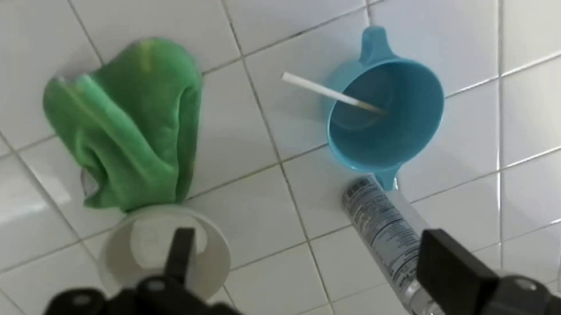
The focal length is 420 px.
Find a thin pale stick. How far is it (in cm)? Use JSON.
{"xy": [330, 93], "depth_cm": 34.3}
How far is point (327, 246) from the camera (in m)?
0.487
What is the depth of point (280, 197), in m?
0.444
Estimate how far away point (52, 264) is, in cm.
45.6
